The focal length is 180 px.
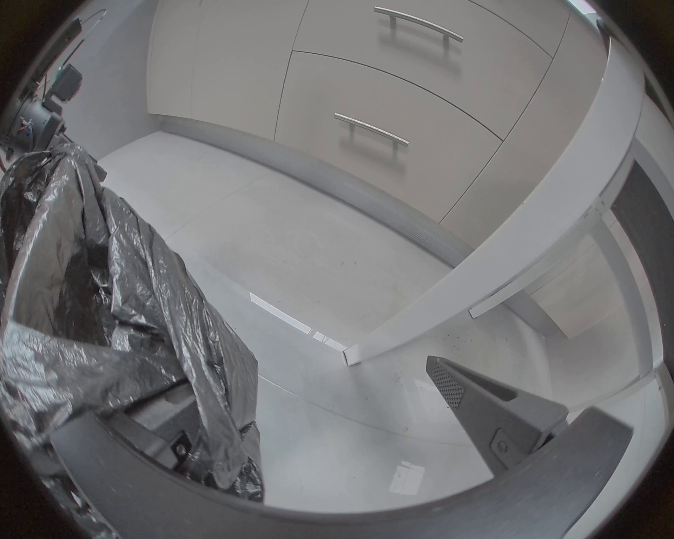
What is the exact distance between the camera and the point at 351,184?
1.489 ft

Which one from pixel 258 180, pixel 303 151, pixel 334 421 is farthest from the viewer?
pixel 258 180

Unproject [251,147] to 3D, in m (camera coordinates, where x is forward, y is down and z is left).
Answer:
(0.475, -0.385, 0.271)

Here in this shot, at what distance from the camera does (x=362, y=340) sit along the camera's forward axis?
0.751 ft

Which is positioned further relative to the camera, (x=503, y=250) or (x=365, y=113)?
(x=365, y=113)

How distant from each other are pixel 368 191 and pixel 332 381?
429mm

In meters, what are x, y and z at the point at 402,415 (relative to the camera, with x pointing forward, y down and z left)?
(0.230, 0.229, -0.102)

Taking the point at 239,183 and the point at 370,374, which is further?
the point at 239,183

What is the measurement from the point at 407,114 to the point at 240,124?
0.422 metres

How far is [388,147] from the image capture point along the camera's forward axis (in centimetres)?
31.8

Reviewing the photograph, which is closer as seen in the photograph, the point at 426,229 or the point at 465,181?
the point at 465,181

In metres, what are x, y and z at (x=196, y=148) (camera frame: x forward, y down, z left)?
(0.478, -0.444, 0.518)

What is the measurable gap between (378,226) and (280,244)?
10.92 inches

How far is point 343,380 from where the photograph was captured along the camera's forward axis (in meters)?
0.242

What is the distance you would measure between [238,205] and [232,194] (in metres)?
0.049

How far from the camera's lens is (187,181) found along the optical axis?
1.221ft

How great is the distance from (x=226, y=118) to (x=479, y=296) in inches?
26.02

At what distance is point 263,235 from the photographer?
13.75 inches

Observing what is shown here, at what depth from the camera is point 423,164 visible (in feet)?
1.031

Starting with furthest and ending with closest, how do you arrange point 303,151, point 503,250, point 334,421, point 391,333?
point 303,151 → point 334,421 → point 391,333 → point 503,250

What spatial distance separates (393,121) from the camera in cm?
27.9

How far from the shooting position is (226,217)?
13.60 inches

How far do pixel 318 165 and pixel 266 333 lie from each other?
41.6cm
